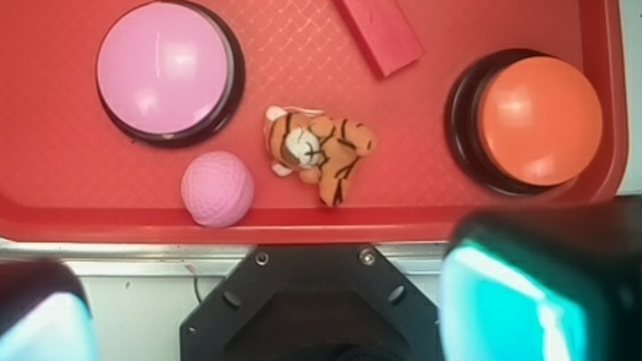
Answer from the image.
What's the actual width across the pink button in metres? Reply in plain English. To fit around the pink button, the fingers should spread 0.074 metres.
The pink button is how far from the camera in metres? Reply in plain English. The distance between the lens and the pink button is 0.252 metres.
